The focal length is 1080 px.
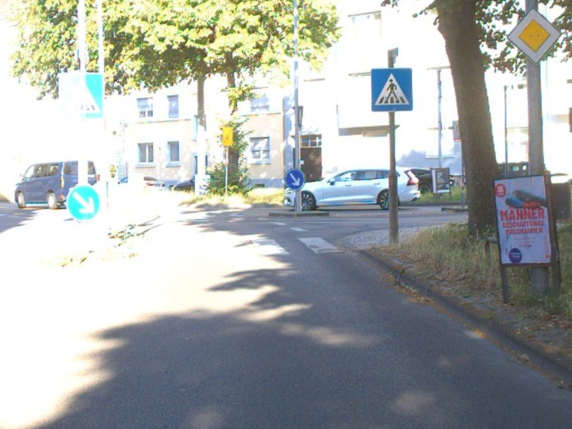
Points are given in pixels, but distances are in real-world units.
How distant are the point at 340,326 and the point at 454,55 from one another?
7304mm

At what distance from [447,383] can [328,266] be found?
877 centimetres

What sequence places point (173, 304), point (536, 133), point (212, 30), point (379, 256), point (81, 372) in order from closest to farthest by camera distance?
point (81, 372) < point (173, 304) < point (379, 256) < point (212, 30) < point (536, 133)

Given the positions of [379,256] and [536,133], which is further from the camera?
[536,133]

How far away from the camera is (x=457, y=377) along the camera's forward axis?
324 inches

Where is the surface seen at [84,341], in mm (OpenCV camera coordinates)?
(-1793, 1075, 9620)

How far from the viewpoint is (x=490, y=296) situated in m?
11.8

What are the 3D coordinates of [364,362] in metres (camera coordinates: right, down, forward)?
(0.63, 1.12, 8.75)

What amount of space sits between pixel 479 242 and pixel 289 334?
258 inches

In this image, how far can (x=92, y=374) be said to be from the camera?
26.7 ft

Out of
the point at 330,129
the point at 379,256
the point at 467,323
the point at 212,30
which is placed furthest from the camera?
the point at 330,129

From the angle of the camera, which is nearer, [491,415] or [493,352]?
[491,415]

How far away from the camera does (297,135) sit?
2591 inches

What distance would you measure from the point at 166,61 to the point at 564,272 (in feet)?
123

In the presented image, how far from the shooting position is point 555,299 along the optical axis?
1089 centimetres

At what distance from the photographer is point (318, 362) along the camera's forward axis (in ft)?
28.6

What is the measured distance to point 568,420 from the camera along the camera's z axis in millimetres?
6881

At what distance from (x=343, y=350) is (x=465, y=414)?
220 centimetres

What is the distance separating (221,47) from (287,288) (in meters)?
29.8

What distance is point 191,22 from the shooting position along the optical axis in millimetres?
42625

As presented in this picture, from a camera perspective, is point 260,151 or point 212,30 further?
point 260,151

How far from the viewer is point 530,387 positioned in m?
7.80

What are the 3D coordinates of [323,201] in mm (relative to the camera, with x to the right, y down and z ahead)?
(1280, -426, 37839)
